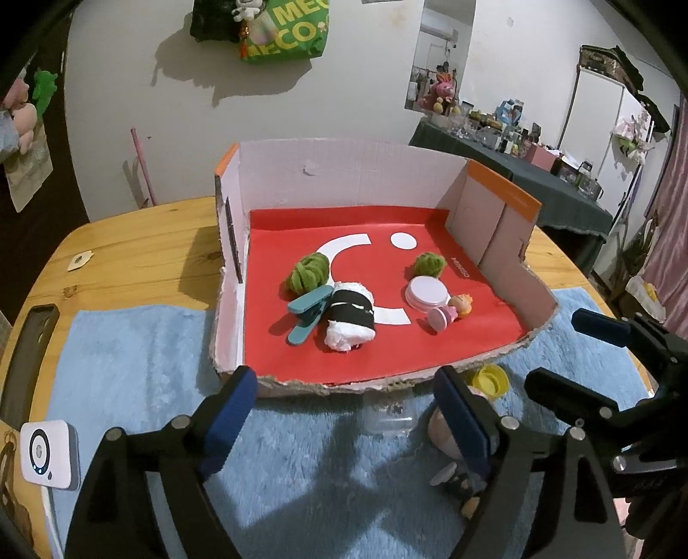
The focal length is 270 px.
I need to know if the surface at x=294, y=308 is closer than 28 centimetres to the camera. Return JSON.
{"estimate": true}

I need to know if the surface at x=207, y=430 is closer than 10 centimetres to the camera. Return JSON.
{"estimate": true}

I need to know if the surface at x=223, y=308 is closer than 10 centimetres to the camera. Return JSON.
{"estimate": false}

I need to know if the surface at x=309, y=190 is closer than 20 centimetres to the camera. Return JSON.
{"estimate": false}

